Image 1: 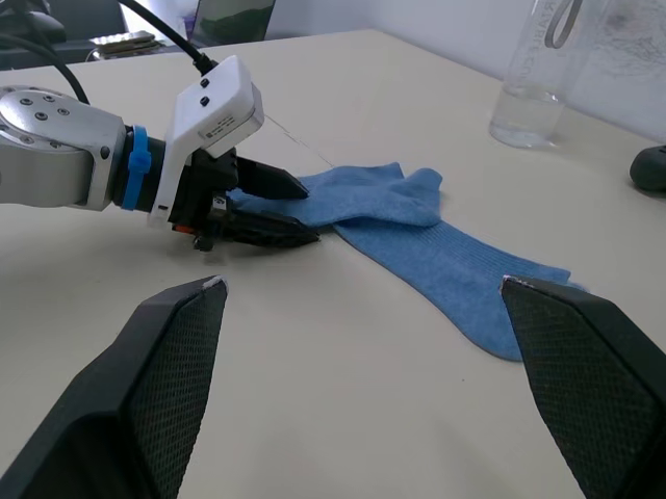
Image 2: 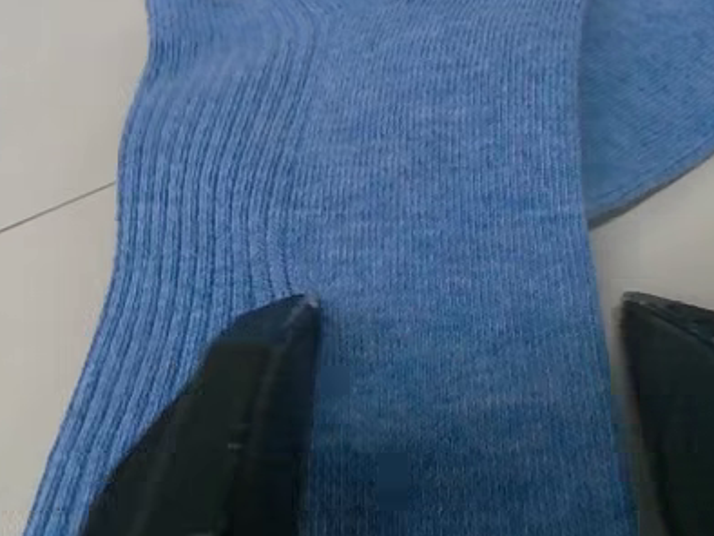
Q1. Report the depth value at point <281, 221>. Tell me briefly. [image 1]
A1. 0.30 metres or so.

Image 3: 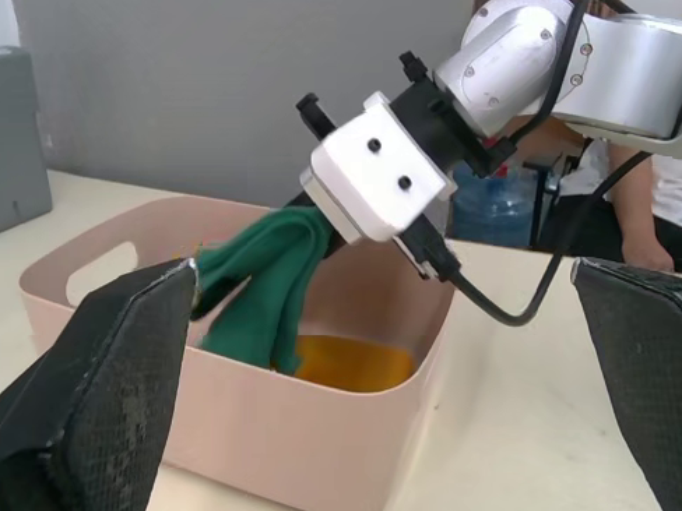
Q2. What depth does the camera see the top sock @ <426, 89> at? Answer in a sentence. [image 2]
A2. That's 0.11 metres.

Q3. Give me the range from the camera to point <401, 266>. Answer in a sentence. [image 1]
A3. Point <401, 266> sits about 0.30 metres away.

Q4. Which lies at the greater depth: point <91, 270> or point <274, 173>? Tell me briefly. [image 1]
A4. Point <274, 173>, by depth.

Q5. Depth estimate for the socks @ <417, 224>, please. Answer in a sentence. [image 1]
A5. It's 0.33 metres away.

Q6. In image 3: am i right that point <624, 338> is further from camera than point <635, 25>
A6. no

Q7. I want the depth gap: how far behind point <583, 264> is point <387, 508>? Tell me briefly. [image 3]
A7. by 0.20 metres

